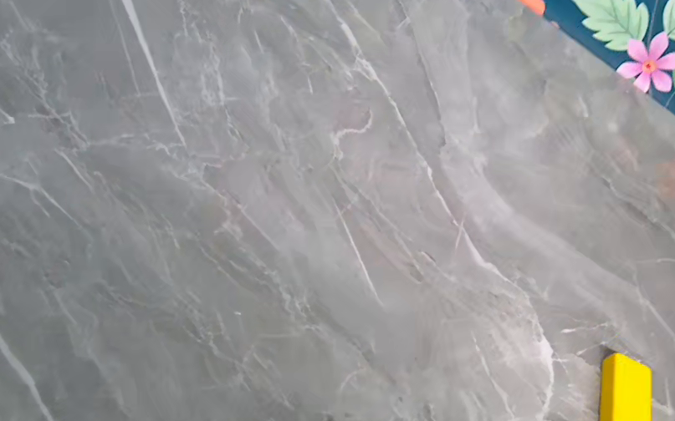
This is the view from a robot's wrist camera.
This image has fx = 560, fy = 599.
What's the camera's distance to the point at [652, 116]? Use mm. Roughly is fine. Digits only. 485
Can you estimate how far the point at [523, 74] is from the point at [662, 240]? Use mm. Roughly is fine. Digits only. 167
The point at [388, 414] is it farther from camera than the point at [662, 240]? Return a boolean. false
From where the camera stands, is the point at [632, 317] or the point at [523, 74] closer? point at [632, 317]
